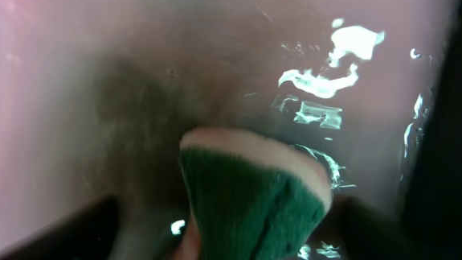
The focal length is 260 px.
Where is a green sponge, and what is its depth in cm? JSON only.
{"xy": [259, 212], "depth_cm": 7.5}
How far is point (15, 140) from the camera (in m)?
0.101
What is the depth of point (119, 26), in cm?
9.4
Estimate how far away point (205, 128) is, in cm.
9.5
